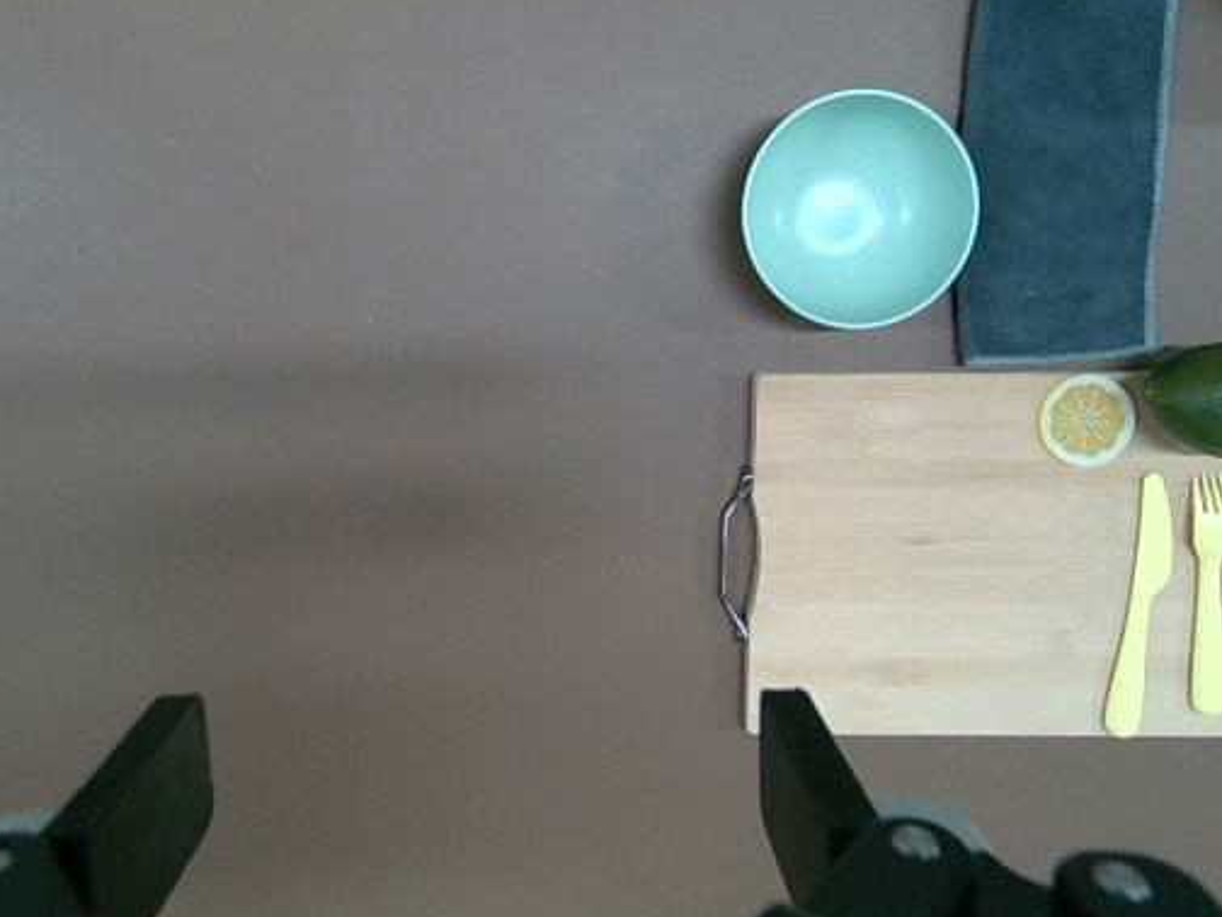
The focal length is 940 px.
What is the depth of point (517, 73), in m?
0.570
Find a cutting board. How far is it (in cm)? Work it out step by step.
Pixel: (944, 568)
Opposite edges: (1009, 732), (1013, 371)
Span in pixels = √((1013 - 1009)² + (732 - 371)²) = 361 px
True span ≈ 23.7 cm
Depth = focal length · true span / span in pixels = 940 · 23.7 / 361 = 61.7 cm
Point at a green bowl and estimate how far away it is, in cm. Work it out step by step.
Pixel: (864, 190)
Opposite edges: (860, 90), (860, 328)
Span in pixels = 328 - 90 = 238 px
True span ≈ 13.5 cm
Depth = focal length · true span / span in pixels = 940 · 13.5 / 238 = 53.3 cm
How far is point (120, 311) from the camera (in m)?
0.592
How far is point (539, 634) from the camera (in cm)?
61.3
